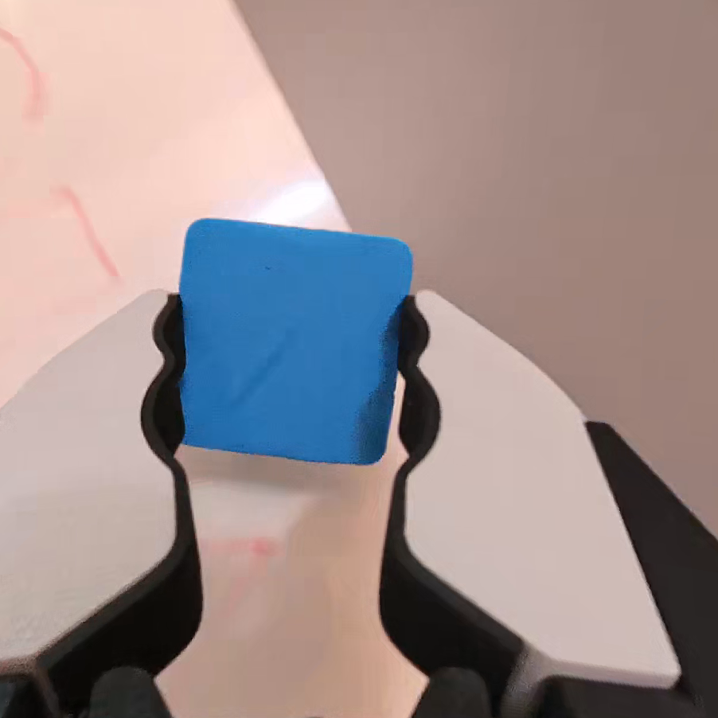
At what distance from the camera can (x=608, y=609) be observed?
7.1 cm

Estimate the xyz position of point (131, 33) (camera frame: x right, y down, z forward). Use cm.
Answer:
(-7.0, -10.0, 18.5)

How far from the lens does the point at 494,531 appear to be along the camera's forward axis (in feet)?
0.258

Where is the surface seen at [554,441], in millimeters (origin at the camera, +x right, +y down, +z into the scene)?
(26, 11, 93)

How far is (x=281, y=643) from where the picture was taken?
18.9cm

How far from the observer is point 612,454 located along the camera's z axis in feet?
0.299

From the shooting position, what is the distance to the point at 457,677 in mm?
63

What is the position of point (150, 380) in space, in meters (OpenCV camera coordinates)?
(-0.033, 0.003, 0.097)

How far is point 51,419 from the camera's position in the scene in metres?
0.088

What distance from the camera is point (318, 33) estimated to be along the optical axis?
19.6cm

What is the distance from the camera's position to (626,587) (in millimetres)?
74

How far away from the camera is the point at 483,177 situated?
0.205 m
